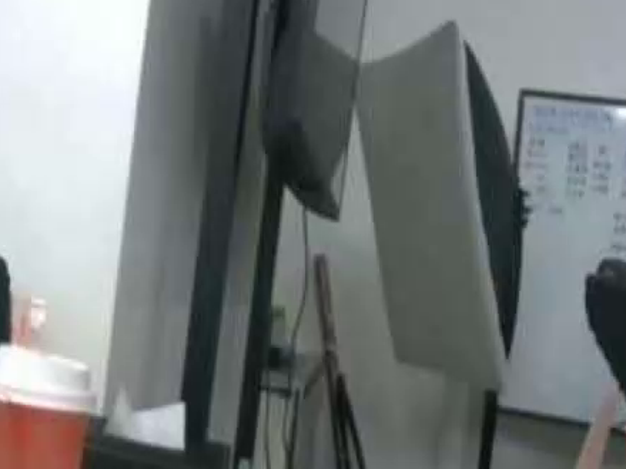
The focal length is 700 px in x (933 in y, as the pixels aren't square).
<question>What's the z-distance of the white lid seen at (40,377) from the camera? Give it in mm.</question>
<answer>About 422 millimetres.</answer>
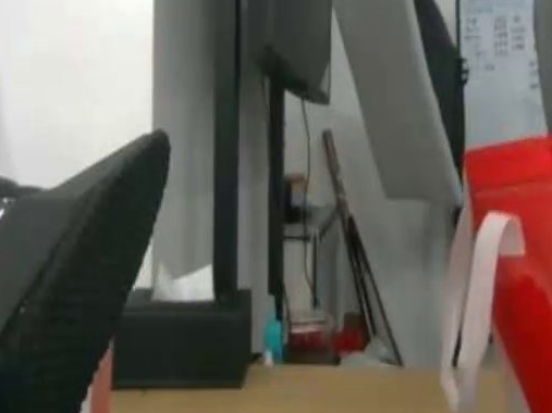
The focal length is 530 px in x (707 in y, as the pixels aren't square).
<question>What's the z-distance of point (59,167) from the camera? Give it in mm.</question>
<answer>About 990 millimetres.</answer>
